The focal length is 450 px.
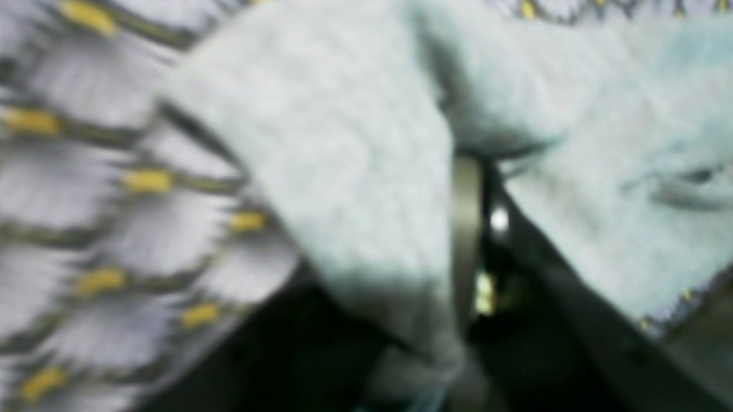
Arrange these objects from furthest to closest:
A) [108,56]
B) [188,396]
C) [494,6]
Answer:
[494,6] > [108,56] > [188,396]

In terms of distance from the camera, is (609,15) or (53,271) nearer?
(53,271)

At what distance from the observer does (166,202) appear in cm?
12.8

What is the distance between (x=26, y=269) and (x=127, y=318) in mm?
25

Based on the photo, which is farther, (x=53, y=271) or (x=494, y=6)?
(x=494, y=6)

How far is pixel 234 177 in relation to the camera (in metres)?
0.134

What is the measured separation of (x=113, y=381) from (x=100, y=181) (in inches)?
2.11

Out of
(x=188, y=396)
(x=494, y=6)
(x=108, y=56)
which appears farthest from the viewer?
(x=494, y=6)

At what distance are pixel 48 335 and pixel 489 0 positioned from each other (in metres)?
0.167

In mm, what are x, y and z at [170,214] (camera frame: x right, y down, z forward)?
(-51, 2, 129)

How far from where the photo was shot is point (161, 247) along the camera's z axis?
0.129 m

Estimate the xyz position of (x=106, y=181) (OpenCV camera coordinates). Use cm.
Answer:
(-6.3, -0.6, 12.2)

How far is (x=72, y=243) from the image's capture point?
12.1 cm

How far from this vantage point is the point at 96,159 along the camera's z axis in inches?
4.74

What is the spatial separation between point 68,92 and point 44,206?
0.027m

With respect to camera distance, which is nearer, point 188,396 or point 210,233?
point 188,396

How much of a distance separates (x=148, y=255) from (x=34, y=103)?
1.69 inches

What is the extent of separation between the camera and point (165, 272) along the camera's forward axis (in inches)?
5.10

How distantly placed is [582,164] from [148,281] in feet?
0.460

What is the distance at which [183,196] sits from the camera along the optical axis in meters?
0.129

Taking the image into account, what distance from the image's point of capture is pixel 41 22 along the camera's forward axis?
11.2 centimetres

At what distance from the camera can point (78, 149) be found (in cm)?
11.9

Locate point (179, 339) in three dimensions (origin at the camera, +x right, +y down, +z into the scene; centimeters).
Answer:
(-5.1, 3.7, 13.3)
